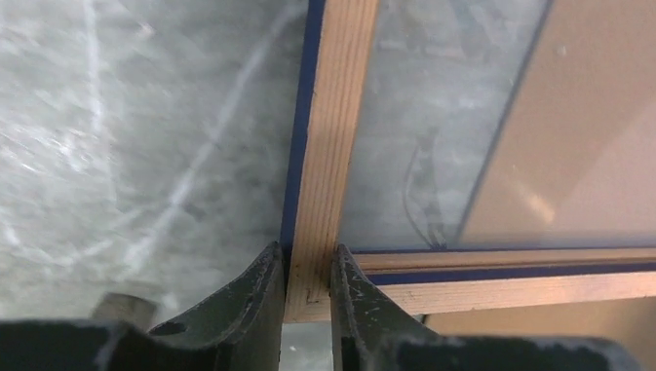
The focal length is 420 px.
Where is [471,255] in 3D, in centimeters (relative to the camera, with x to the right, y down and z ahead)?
(6.6, 3.2, 19.3)

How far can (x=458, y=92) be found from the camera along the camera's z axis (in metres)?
0.163

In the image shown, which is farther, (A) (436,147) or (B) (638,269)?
(B) (638,269)

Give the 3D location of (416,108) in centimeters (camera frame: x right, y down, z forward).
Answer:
(3.4, -2.9, 16.1)

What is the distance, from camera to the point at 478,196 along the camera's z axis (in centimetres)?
18.4

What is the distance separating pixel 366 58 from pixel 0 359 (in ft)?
0.392

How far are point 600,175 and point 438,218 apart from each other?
0.083 meters

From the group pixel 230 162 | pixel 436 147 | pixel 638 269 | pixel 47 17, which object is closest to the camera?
pixel 47 17

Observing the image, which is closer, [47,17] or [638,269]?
[47,17]

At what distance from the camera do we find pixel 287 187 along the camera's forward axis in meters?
0.155

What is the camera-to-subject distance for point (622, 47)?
17.2cm

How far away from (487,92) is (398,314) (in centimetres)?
11.4

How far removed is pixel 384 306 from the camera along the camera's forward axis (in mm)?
88

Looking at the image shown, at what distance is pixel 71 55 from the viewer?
0.124m

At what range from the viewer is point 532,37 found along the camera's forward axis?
0.529ft

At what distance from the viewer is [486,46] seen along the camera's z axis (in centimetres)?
15.8

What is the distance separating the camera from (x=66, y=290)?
0.151 m

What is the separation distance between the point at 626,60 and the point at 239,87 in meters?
0.159

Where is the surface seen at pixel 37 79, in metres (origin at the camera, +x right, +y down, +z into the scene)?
(-0.085, -0.031, 0.123)

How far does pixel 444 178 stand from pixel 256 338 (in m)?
0.121

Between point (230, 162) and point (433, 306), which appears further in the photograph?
point (433, 306)

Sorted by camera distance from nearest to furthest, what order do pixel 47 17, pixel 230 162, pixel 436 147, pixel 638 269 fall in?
pixel 47 17 → pixel 230 162 → pixel 436 147 → pixel 638 269

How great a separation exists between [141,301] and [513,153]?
0.535 feet
